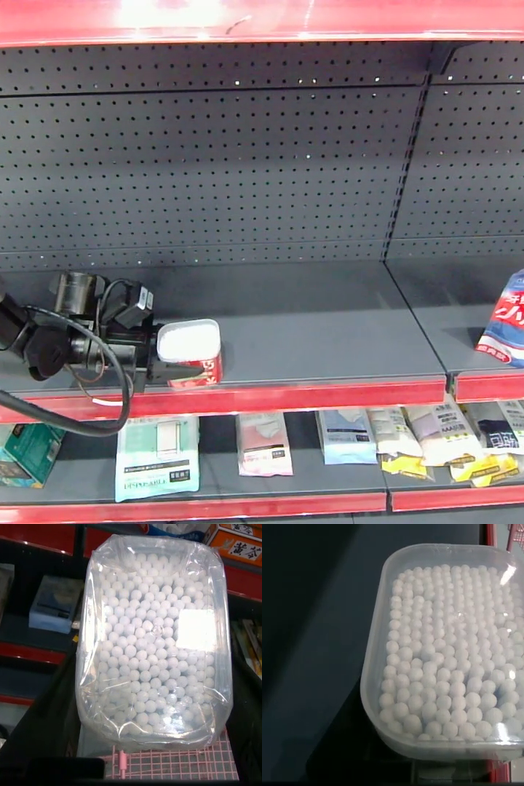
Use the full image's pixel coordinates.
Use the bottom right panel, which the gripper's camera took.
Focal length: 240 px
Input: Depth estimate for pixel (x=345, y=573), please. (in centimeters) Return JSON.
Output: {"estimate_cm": 22.2}
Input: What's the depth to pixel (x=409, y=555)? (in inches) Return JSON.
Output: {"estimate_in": 4.8}
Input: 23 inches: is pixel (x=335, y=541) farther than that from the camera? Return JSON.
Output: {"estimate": false}
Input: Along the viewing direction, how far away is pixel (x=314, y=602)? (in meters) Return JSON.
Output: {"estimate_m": 0.205}
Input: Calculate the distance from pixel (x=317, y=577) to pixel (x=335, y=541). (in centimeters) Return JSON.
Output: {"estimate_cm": 5.4}
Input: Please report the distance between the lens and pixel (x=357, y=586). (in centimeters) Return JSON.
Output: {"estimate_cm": 21.7}
